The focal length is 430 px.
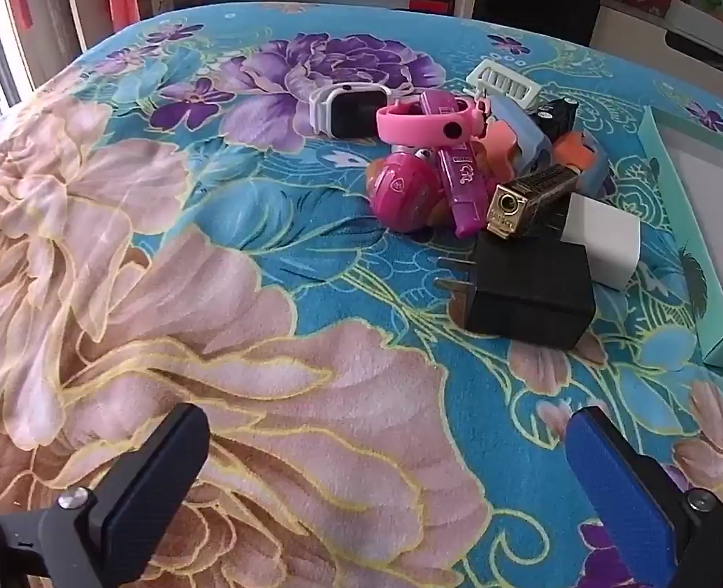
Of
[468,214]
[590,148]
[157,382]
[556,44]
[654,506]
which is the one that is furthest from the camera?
[556,44]

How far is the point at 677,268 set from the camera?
206 millimetres

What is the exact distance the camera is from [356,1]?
138.7cm

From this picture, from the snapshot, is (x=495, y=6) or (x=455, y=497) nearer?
(x=455, y=497)

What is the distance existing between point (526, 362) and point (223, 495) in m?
0.130

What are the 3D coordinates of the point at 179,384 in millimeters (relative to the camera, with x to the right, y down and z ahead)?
(-73, 37, 159)

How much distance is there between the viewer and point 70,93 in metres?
0.293

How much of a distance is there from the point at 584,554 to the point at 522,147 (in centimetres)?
20.2

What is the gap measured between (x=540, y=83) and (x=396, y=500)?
356mm

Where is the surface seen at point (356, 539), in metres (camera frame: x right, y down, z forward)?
(-0.003, 0.083, 0.129)

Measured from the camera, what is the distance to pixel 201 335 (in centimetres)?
17.2

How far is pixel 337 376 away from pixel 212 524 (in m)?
0.074

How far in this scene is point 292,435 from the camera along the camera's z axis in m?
0.150

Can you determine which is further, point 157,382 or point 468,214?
point 468,214

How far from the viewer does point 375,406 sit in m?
0.156

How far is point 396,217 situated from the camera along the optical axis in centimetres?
19.3

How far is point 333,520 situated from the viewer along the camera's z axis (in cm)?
13.2

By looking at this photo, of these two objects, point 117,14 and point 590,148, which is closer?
point 590,148

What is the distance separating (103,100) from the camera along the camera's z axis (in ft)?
0.940

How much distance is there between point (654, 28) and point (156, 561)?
1.621m

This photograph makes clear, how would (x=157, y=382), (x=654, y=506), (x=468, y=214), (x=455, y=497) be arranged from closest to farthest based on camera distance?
(x=654, y=506)
(x=455, y=497)
(x=157, y=382)
(x=468, y=214)

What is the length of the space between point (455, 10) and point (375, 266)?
1450 mm

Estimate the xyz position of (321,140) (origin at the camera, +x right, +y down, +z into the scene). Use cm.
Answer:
(-2.6, -9.6, 25.9)
